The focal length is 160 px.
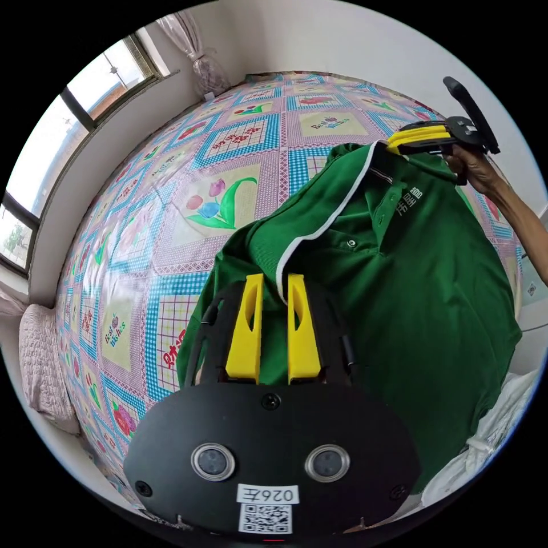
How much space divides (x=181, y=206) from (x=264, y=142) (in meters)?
0.280

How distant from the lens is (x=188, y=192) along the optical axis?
34.1 cm

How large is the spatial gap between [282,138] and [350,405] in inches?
20.50

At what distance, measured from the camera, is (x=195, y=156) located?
1.290 ft

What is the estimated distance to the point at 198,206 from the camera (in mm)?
316

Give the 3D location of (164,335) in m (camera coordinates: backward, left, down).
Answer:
(-0.253, 0.214, 0.109)

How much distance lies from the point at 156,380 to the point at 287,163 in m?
0.545

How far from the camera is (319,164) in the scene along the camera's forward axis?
290 mm

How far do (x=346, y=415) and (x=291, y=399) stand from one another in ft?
0.069

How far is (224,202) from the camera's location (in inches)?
11.92

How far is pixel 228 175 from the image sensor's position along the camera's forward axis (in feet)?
1.070

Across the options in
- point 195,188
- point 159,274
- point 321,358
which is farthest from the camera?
point 195,188

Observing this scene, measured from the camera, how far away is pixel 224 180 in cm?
32.5

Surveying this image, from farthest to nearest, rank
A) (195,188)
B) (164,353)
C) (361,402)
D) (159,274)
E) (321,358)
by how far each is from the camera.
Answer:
(195,188) > (159,274) > (164,353) > (321,358) > (361,402)

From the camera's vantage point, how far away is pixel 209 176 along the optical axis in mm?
342

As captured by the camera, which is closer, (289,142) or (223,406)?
(223,406)

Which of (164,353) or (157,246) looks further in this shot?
(157,246)

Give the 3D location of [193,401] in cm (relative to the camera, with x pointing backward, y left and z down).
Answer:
(-4.3, 3.0, 4.5)

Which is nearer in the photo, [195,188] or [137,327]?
[137,327]

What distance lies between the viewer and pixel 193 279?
0.271 meters

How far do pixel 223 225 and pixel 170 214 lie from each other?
18.0 cm

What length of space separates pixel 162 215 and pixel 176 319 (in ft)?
0.919

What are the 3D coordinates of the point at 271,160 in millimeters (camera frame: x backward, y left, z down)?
(-318, 10, -278)
